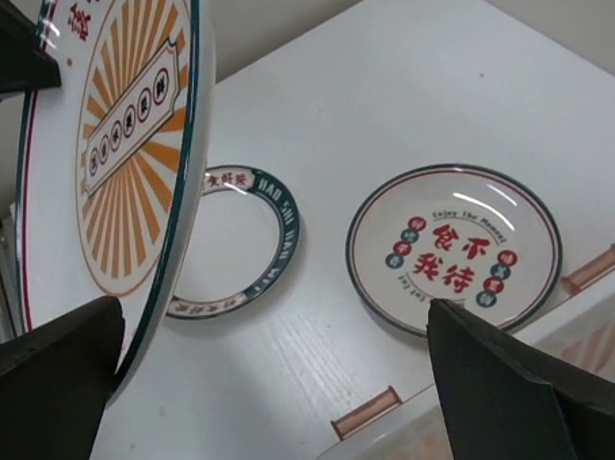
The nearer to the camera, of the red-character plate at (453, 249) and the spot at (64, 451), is the spot at (64, 451).
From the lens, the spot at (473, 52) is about 69 centimeters away.
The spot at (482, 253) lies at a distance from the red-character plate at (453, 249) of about 3 centimeters.
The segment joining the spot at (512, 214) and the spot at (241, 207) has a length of 29 centimeters.
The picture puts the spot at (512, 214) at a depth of 54 centimeters.
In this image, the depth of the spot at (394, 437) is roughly 30 centimeters.
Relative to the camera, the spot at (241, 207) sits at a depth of 61 centimeters.
